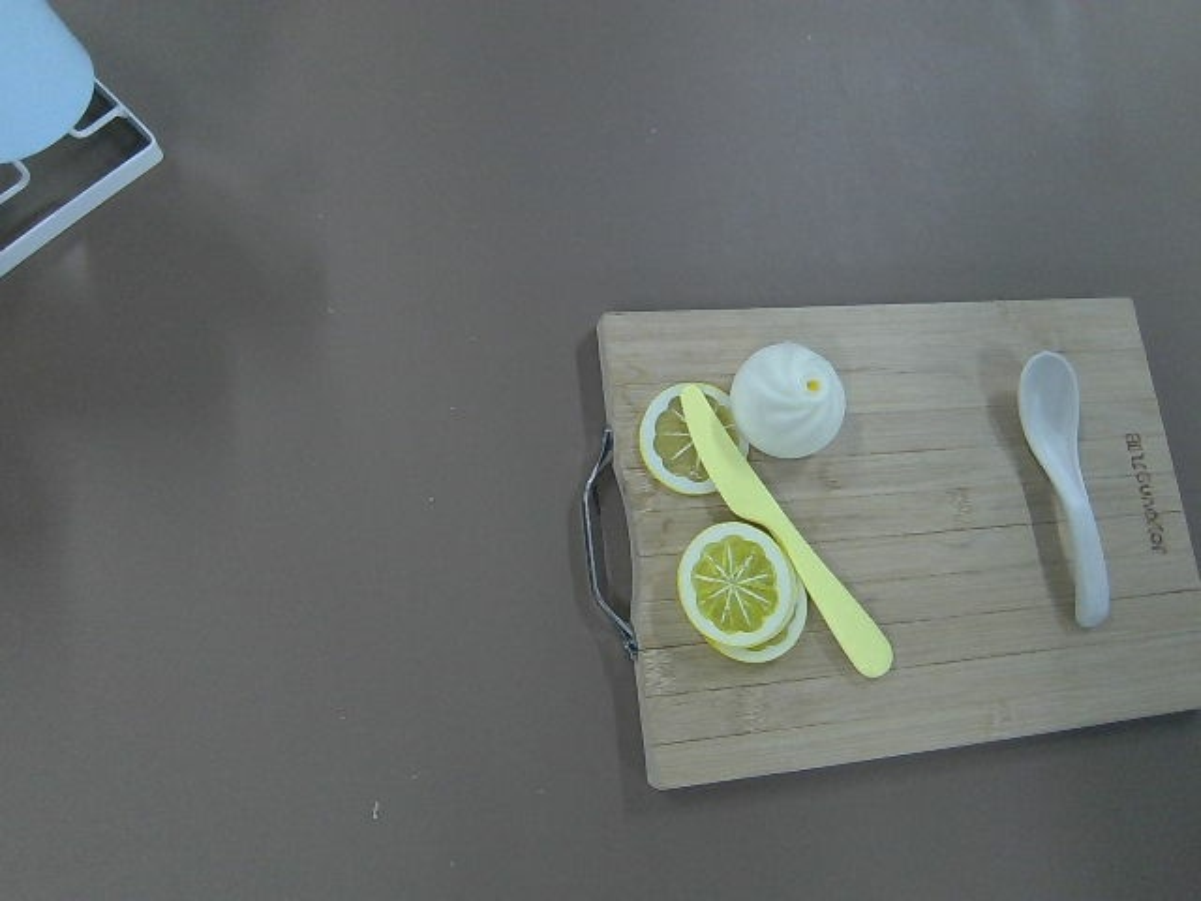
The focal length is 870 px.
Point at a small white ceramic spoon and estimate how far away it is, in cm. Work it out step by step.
Position in the image: (1048, 393)
Endpoints: (1041, 352), (1083, 626)
Apparent span = sqrt((1083 - 1041)**2 + (626 - 352)**2) = 277 px
Real span ~ 15.2 cm
Distance = focal length * real span / apparent span = 870 * 15.2 / 277 = 47.7 cm
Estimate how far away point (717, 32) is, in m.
0.53
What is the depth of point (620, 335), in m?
0.46
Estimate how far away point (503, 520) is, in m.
0.44
